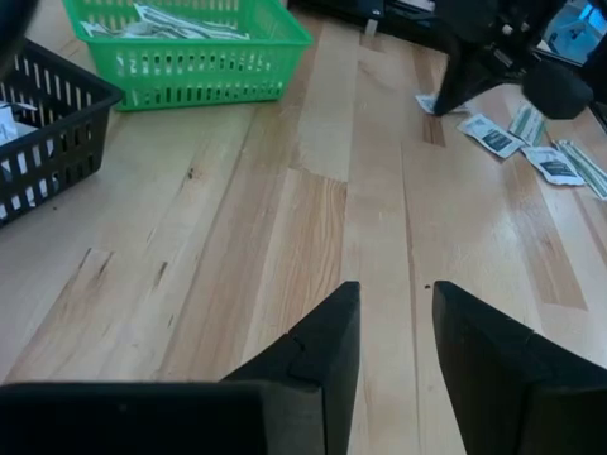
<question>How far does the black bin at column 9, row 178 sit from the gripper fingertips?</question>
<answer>18.9 cm</answer>
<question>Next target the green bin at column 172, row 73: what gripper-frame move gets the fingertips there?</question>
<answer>Left 13.9 cm, up 6.2 cm, forward 19.9 cm</answer>
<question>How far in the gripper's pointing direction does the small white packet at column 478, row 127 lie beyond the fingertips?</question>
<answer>33.2 cm</answer>
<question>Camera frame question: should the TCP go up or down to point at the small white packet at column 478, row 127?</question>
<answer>Up</answer>
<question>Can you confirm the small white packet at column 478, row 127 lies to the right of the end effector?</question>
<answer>Yep</answer>
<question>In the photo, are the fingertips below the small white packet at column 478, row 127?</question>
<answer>Yep</answer>
